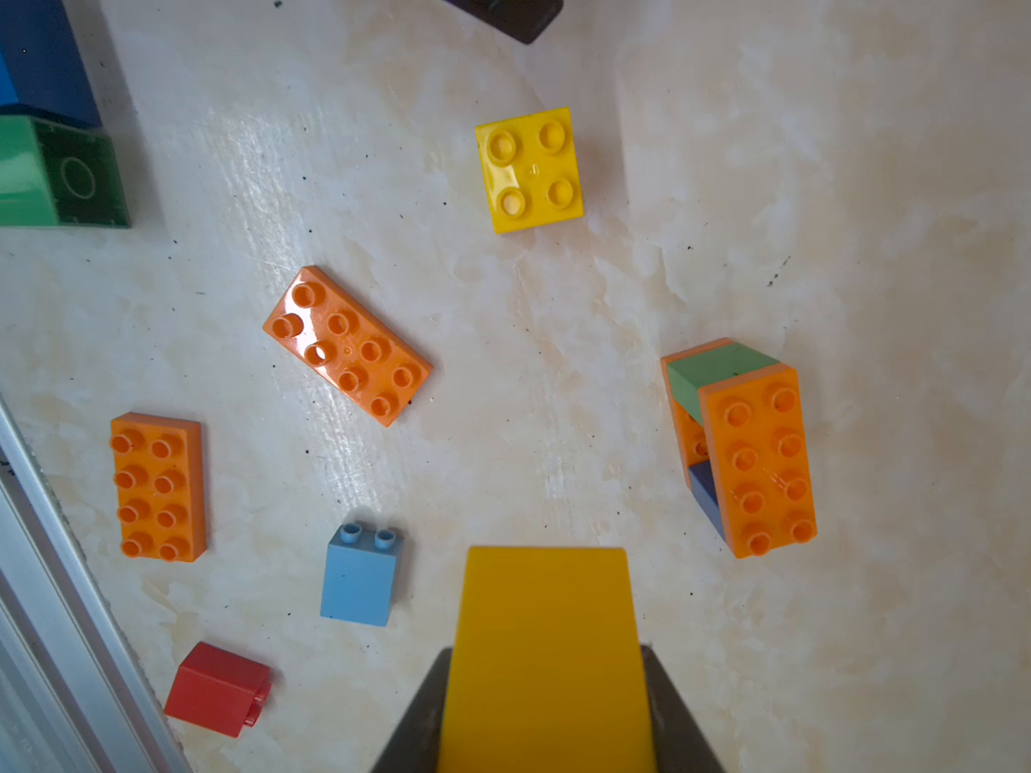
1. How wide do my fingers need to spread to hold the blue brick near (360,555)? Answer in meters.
0.032m
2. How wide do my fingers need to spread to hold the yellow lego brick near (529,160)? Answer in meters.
0.030m
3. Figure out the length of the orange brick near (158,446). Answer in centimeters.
6.3cm
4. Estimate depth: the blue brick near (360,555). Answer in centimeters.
22.1cm
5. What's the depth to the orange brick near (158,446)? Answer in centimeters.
20.7cm
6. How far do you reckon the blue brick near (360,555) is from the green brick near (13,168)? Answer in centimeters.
17.7cm
